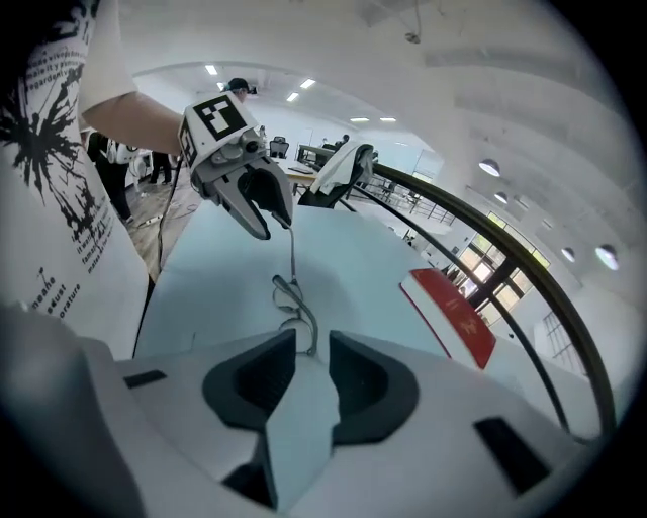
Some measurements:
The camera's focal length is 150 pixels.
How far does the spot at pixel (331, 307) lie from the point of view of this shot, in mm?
279 millimeters.
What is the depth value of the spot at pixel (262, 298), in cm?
25.3 centimeters.
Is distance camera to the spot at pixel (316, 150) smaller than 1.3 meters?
No.
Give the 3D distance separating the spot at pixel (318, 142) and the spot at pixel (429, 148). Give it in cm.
337.8 centimeters.
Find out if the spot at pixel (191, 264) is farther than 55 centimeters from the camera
No.
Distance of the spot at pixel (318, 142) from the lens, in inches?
164.1 inches.
